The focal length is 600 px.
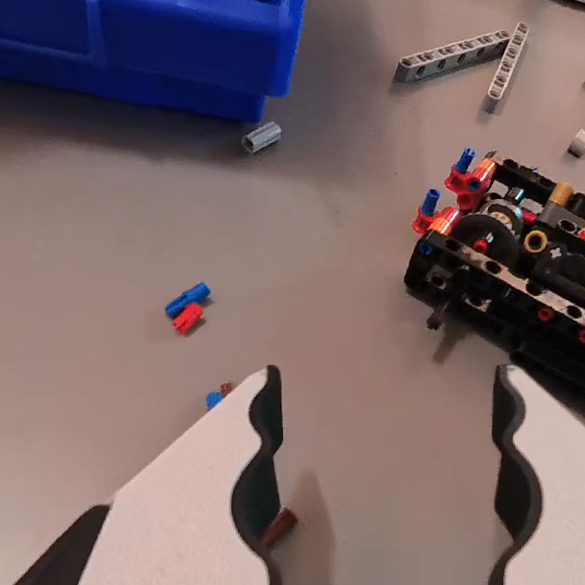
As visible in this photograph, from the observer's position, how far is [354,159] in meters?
0.282

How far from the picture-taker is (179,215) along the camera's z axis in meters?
0.243

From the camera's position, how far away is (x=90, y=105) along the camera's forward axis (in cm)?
27.4

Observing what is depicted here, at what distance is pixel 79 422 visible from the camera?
0.181 m

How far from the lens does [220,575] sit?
0.075 m

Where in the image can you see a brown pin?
(280, 527)

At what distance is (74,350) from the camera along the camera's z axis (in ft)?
0.647

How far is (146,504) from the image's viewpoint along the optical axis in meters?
0.091
